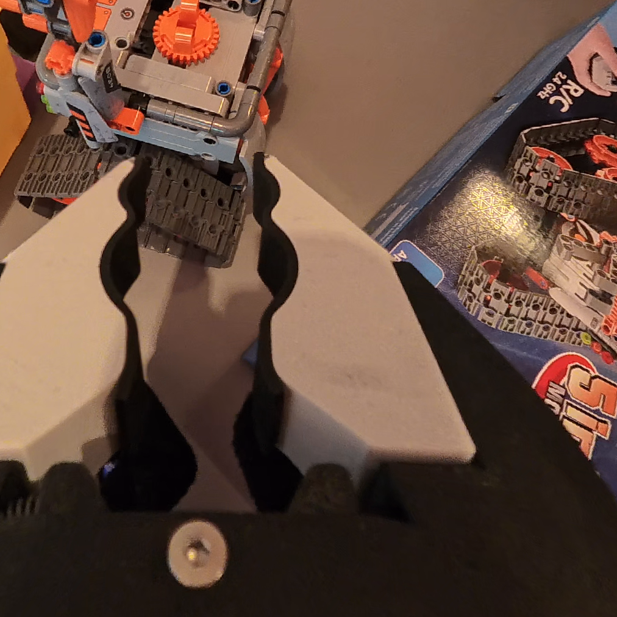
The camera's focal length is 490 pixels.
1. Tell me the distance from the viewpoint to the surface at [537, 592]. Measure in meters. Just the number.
0.06
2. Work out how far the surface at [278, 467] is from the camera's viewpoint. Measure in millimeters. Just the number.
290
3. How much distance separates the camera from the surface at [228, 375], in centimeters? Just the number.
29
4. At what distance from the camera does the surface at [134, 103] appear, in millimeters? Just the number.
182
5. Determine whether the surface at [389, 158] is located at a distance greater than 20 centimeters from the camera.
Yes
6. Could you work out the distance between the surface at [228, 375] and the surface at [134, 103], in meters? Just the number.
0.16
